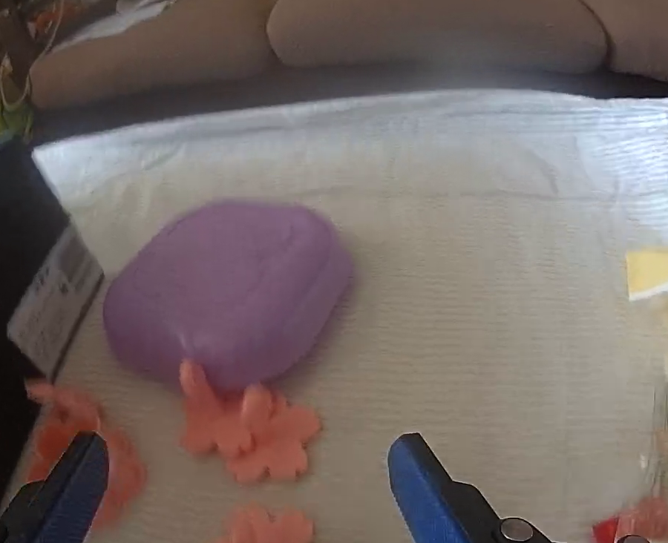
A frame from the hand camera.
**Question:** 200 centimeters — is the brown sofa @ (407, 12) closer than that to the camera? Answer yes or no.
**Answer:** yes

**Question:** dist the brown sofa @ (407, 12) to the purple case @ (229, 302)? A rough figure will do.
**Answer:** ~72 centimeters

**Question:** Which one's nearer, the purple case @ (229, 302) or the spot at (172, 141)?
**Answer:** the purple case @ (229, 302)

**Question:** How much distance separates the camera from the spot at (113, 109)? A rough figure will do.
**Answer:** ~87 centimeters

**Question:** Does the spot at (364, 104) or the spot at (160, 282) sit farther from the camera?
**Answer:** the spot at (364, 104)

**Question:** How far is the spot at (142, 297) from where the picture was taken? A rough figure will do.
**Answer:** ~22 centimeters

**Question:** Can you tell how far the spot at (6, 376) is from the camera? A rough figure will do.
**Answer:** ~18 centimeters

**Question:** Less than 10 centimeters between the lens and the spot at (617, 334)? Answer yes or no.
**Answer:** no

